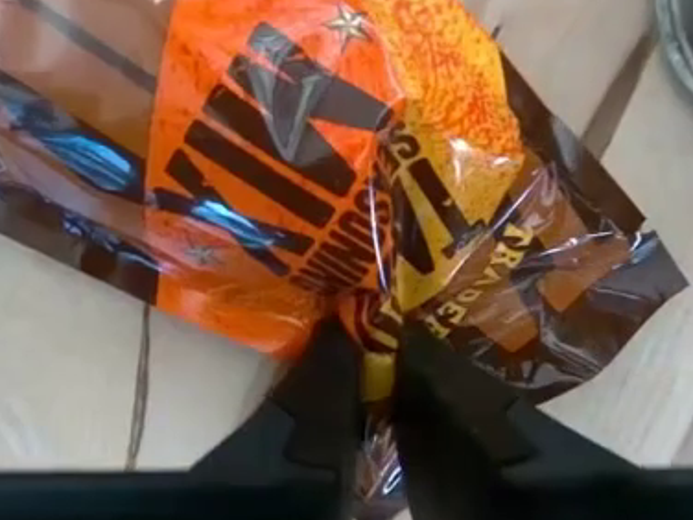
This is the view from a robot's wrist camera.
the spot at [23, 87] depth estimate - 8.2 cm.
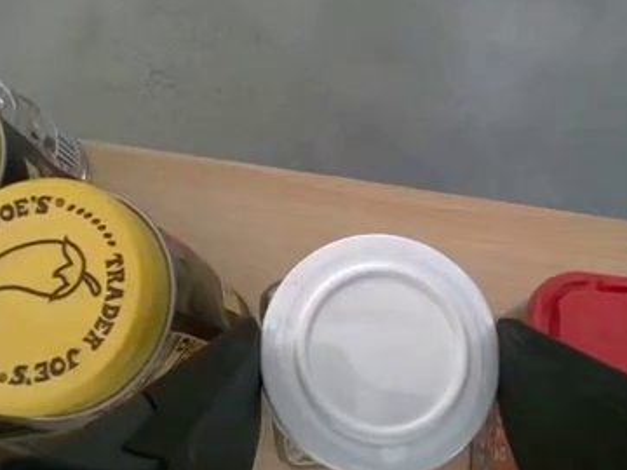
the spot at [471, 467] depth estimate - 18.7 cm.
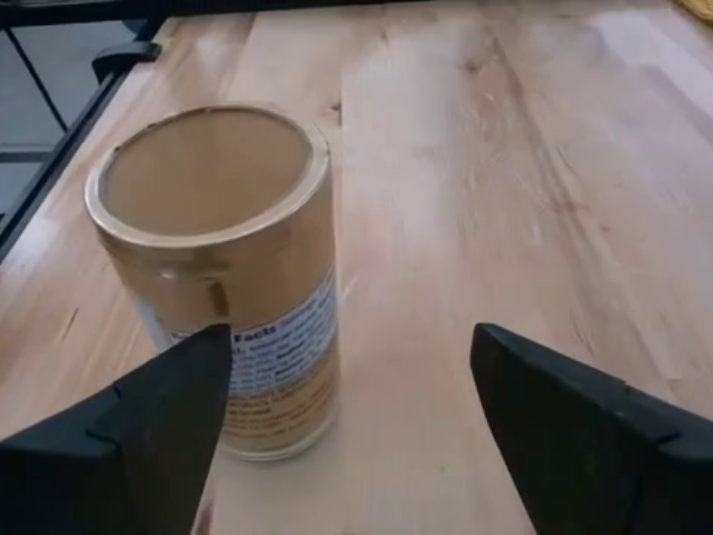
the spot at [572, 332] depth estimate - 21.5 cm.
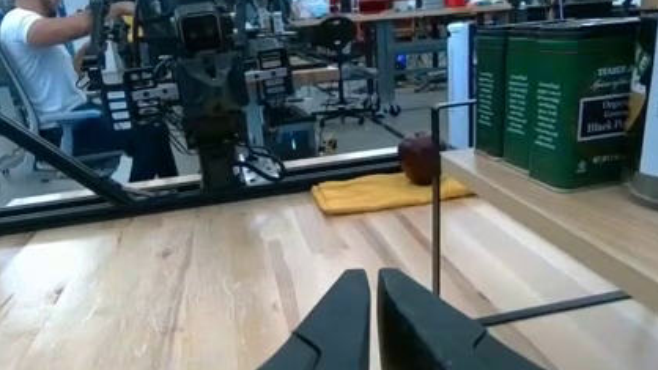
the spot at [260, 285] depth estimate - 48.4 cm.
